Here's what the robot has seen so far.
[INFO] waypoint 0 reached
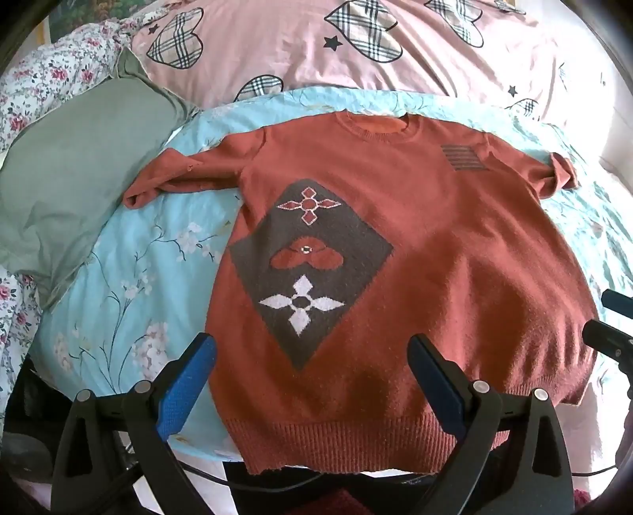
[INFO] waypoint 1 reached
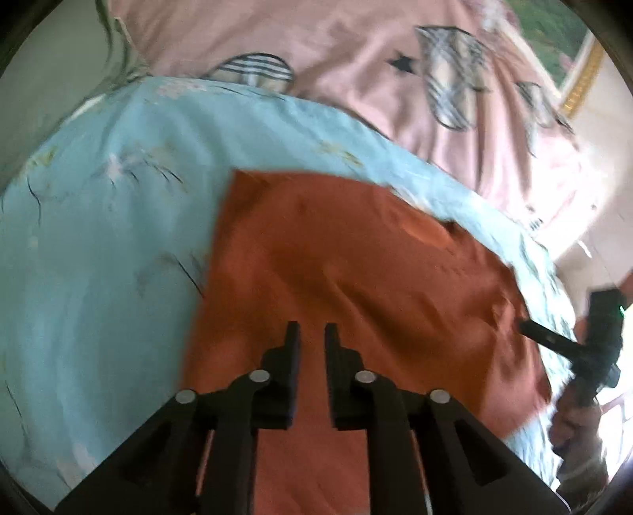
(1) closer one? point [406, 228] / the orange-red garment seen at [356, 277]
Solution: orange-red garment seen at [356, 277]
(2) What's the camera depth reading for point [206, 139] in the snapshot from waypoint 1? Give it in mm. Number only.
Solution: 219
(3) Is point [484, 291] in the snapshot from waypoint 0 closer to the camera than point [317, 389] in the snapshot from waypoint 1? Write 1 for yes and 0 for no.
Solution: 0
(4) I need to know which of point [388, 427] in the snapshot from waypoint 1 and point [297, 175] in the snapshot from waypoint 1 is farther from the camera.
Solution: point [297, 175] in the snapshot from waypoint 1
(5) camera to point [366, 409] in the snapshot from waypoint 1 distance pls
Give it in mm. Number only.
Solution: 68
